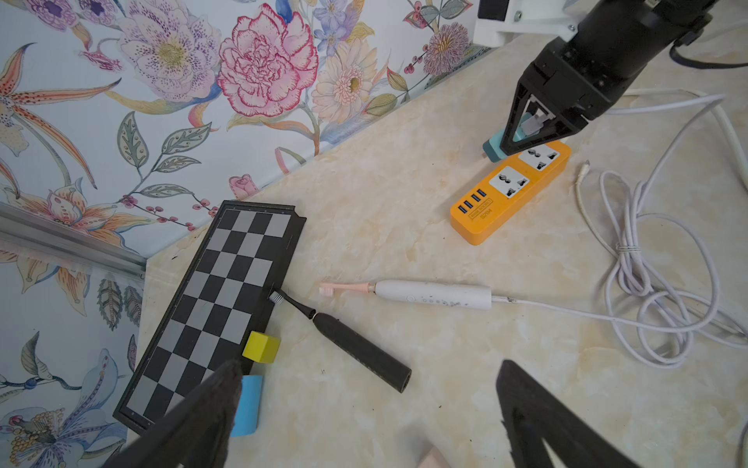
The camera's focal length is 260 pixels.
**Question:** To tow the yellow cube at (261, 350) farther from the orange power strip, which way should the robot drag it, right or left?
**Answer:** left

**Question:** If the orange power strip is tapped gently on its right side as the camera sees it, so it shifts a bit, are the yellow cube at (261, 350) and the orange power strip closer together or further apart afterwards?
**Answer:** closer together

